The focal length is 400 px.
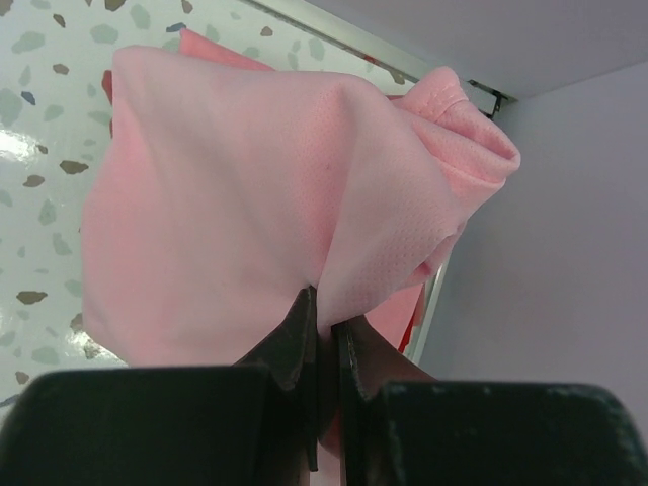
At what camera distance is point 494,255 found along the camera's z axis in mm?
420

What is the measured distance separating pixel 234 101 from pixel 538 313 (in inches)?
12.48

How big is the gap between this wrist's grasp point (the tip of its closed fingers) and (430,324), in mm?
355

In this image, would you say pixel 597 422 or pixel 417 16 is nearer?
pixel 597 422

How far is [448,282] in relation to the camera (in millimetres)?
474

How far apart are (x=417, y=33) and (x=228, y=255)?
303 millimetres

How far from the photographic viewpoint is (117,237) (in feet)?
0.804

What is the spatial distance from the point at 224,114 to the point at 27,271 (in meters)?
0.248

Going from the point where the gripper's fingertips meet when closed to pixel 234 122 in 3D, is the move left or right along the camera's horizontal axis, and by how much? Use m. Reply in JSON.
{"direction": "left", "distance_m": 0.039}

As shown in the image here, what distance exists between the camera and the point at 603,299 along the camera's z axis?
0.304 m

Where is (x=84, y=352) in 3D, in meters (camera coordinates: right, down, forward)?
(-0.205, 0.086, 0.327)

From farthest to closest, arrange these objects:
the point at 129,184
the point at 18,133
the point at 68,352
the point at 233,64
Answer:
the point at 68,352 > the point at 18,133 > the point at 233,64 > the point at 129,184

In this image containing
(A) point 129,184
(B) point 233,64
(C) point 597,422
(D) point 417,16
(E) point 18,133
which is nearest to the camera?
(C) point 597,422

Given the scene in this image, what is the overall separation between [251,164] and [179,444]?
0.142 m

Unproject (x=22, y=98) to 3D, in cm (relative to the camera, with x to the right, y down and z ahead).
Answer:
(-23.1, -11.2, 29.4)

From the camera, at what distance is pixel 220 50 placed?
25.5 cm

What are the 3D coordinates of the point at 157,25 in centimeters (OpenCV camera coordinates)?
(-14.1, -18.0, 31.8)

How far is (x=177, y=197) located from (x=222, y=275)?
0.058 meters

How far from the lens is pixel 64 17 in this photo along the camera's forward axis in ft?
0.975

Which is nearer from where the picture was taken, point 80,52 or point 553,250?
point 80,52

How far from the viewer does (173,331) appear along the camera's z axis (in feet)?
0.803

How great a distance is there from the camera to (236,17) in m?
0.337

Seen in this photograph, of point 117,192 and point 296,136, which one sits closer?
point 296,136

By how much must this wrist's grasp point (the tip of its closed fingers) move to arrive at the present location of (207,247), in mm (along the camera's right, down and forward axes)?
(-66, -19, 67)

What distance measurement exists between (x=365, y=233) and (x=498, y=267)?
33.5 cm

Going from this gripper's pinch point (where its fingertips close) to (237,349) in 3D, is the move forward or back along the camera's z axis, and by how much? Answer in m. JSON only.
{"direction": "forward", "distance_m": 0.054}

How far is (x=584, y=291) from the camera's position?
1.050 feet
